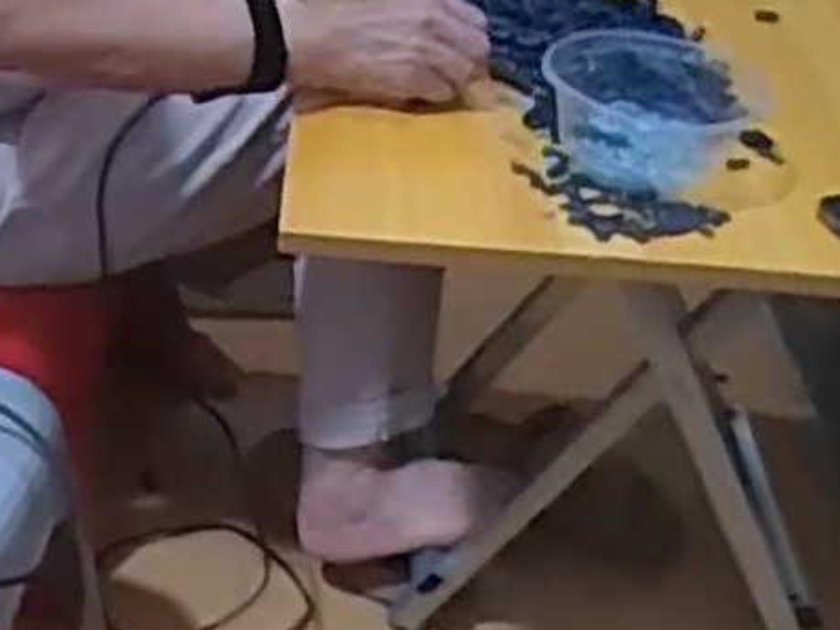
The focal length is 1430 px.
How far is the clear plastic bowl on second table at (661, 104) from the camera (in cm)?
95.3
